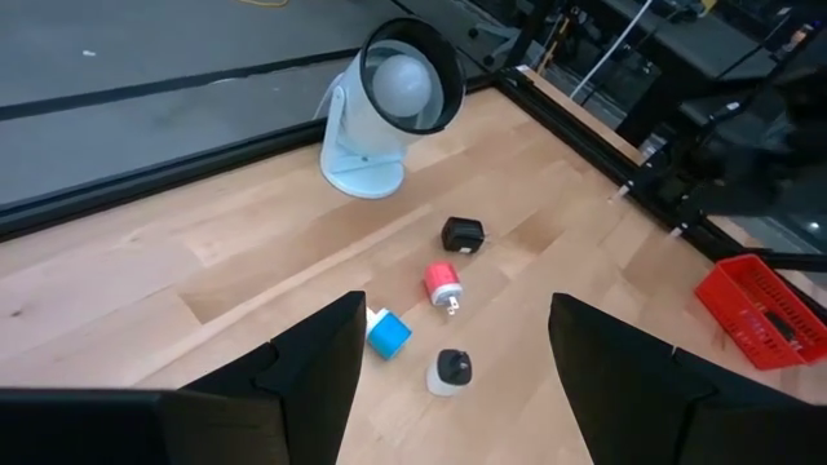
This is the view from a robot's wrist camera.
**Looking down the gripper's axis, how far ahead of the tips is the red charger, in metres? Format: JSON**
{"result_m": 0.283}

